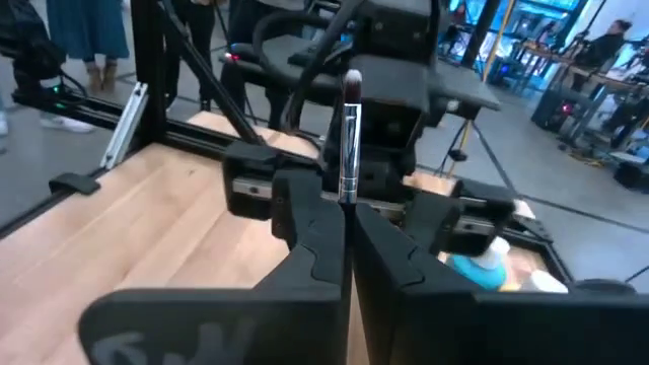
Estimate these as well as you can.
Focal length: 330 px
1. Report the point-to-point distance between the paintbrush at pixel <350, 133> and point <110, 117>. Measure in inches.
25.8 inches
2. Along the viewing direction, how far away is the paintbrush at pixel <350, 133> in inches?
4.2 inches
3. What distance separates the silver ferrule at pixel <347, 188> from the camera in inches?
4.3 inches
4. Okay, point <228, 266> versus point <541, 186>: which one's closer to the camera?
point <228, 266>
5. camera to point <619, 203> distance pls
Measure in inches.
117.6 inches
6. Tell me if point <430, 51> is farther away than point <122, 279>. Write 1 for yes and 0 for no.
0
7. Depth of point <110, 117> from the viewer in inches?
23.9 inches
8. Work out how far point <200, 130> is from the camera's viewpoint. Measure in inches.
24.8 inches
